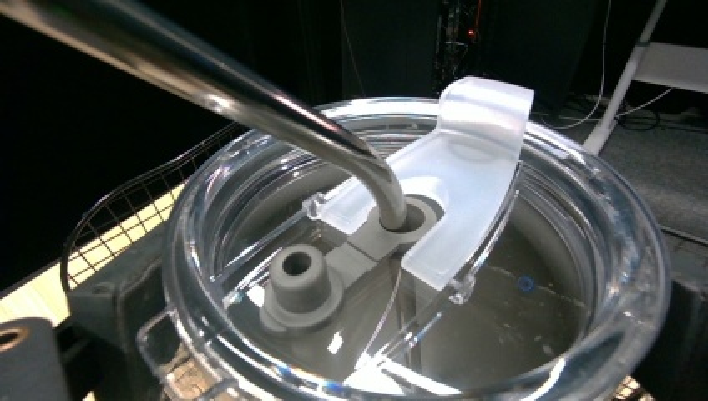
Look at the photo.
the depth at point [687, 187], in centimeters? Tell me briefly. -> Point [687, 187] has a depth from the camera of 133.5 centimeters.
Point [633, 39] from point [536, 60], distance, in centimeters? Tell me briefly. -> Between point [633, 39] and point [536, 60], the distance is 36.8 centimeters.
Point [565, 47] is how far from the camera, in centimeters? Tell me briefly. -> Relative to the camera, point [565, 47] sits at a depth of 140.2 centimeters.
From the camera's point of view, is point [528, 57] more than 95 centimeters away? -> Yes.
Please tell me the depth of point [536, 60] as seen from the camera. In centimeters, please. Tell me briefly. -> Seen from the camera, point [536, 60] lies at a depth of 153.4 centimeters.
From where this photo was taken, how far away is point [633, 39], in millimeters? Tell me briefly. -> The camera is separated from point [633, 39] by 1460 millimeters.
